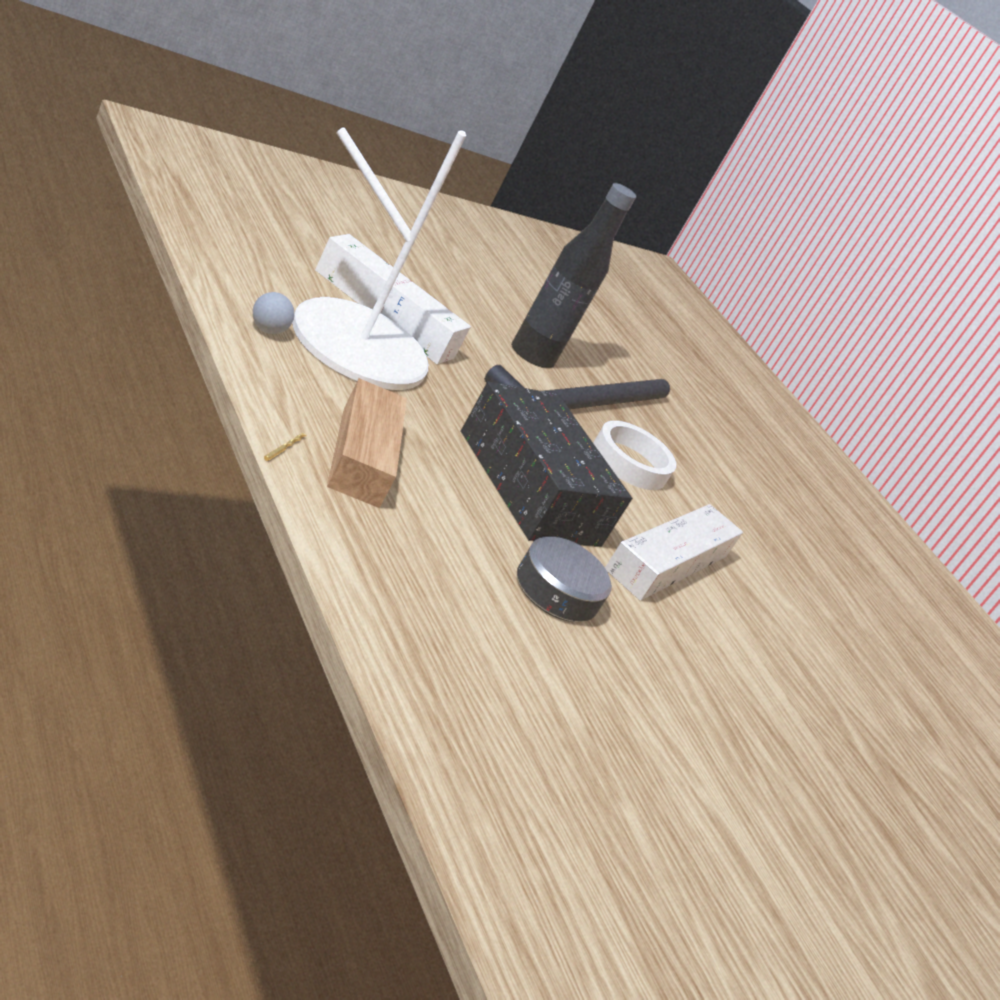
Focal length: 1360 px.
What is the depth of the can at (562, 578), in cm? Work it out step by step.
Real size ≈ 8.2 cm
Edges: (526, 554), (601, 604)
Size in pixels = sqrt((601 - 526)^2 + (604 - 554)^2) = 90 px
Depth = focal length * real size / size in pixels = 1360 * 8.2 / 90 = 123.9 cm
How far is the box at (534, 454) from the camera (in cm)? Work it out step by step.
Real size ≈ 20.1 cm
Edges: (485, 386), (600, 546)
Size in pixels = sqrt((600 - 485)^2 + (546 - 386)^2) = 197 px
Depth = focal length * real size / size in pixels = 1360 * 20.1 / 197 = 138.8 cm
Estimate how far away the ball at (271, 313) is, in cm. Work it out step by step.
Real size ≈ 4.2 cm
Edges: (252, 313), (294, 313)
Size in pixels = 294 - 252 = 42 px
Depth = focal length * real size / size in pixels = 1360 * 4.2 / 42 = 136.0 cm
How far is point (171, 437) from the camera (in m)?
2.806
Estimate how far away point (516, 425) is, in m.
1.338
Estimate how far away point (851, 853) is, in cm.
114.9
